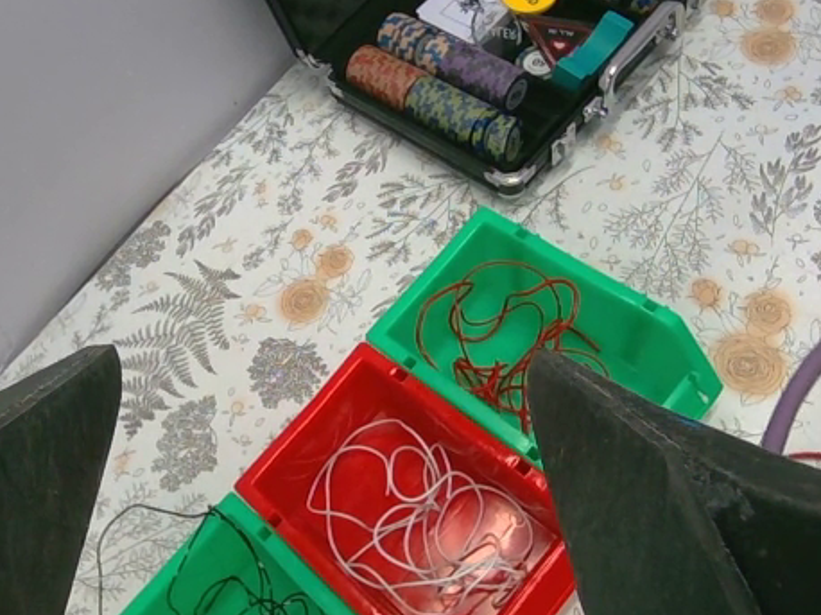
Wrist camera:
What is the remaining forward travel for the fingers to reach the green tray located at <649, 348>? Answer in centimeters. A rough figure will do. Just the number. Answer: 17
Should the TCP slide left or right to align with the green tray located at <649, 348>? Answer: right
